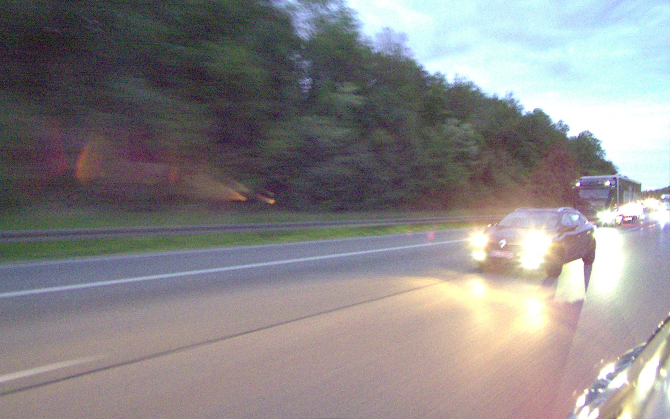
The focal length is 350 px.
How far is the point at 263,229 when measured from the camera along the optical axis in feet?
46.8

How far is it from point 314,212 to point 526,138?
2531 inches

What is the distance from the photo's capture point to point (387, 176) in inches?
1224

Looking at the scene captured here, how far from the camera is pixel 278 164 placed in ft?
83.8

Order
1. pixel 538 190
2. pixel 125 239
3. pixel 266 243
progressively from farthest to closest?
pixel 538 190 > pixel 266 243 > pixel 125 239

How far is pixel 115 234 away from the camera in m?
10.8

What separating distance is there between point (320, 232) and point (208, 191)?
7.77 m

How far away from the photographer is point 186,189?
66.8ft

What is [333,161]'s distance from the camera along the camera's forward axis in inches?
1073

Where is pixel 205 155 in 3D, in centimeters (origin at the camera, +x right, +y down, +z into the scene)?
(-827, -318, 2288)

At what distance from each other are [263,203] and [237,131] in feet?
19.2

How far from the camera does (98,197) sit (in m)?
19.5

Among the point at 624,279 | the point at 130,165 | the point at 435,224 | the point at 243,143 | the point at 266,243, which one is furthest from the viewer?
the point at 243,143

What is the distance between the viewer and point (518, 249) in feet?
24.9

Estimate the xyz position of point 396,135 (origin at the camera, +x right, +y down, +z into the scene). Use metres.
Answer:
(6.78, -6.84, 35.36)

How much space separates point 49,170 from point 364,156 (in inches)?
872

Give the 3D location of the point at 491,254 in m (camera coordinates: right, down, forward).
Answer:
(3.79, 1.10, 8.17)

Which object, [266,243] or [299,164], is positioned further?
[299,164]

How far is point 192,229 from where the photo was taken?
1251 centimetres

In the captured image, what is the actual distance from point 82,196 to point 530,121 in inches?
3399

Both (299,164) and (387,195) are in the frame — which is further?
(387,195)

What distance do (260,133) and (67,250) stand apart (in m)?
19.8

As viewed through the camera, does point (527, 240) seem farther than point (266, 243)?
No
